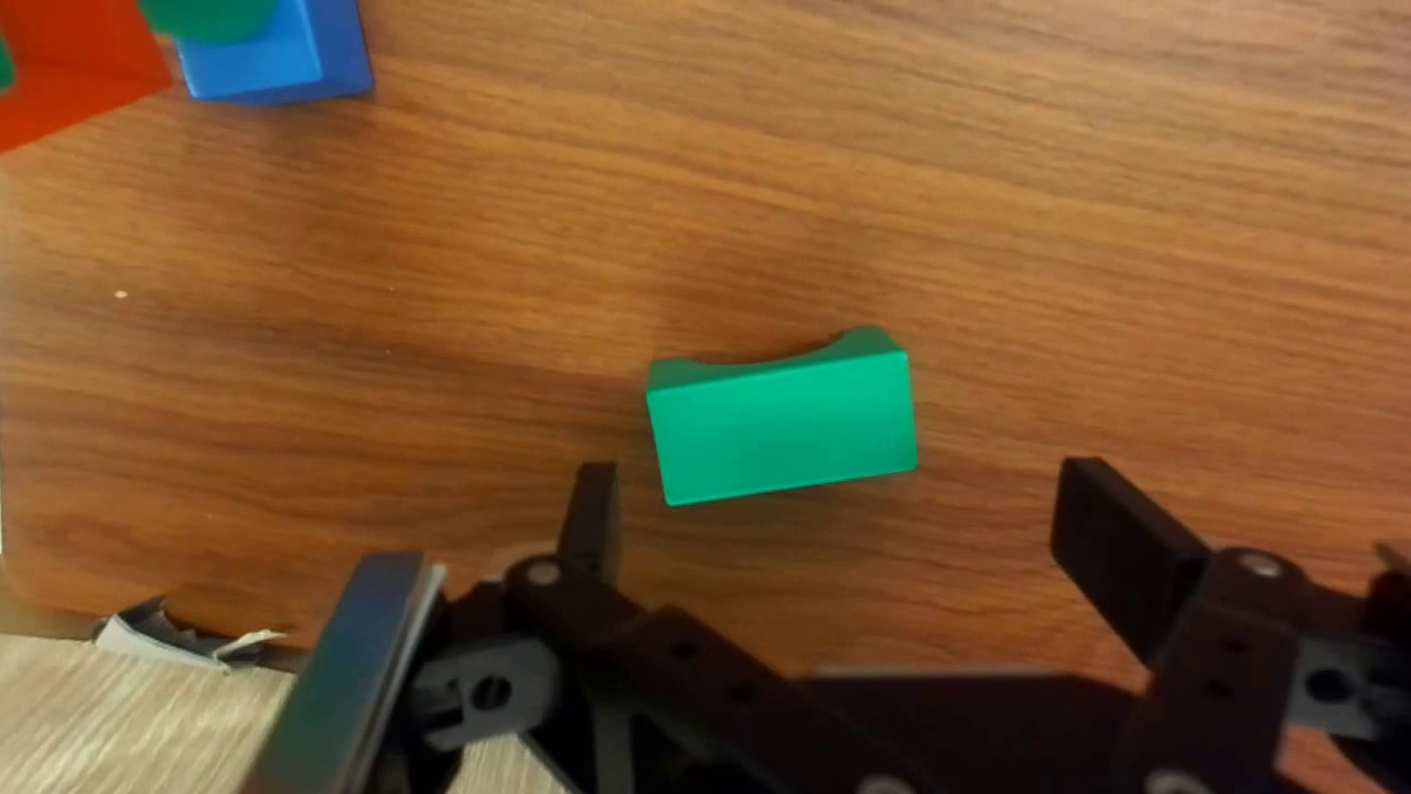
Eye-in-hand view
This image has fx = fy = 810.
**Question:** What is the true length of the green block at (790, 422), not its size in pixels? Tell me briefly.
**Answer:** Around 6 cm long.

**Question:** Tell me how far into the scene the green block at (790, 422) sits, measured from the camera. Tell me briefly.
**Answer:** The camera is 19 cm from the green block at (790, 422).

**Question:** need width of the green block at (790, 422)
Tell me briefly.
**Answer:** The green block at (790, 422): about 3 cm.

